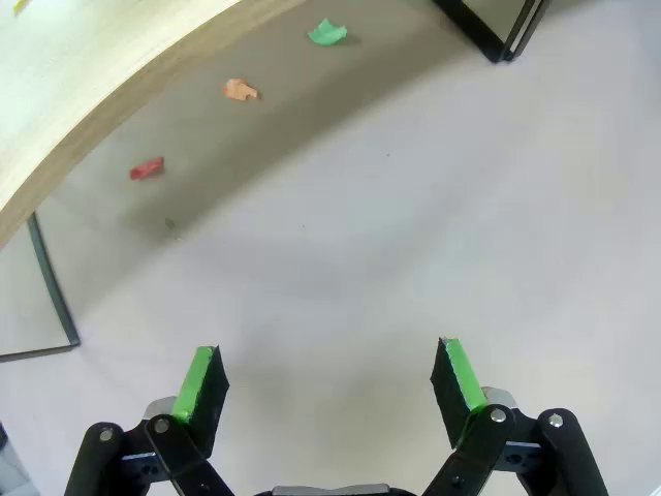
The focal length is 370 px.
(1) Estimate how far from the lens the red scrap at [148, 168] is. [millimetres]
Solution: It's roughly 253 millimetres from the lens.
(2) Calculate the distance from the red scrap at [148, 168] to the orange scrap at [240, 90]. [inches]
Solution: It's about 3.6 inches.
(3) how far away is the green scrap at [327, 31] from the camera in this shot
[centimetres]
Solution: Close to 24.9 centimetres.
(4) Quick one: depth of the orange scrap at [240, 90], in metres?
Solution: 0.251 metres or so.
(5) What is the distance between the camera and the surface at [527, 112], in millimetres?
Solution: About 230 millimetres.
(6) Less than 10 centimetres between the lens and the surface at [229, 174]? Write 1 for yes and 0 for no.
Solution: 0
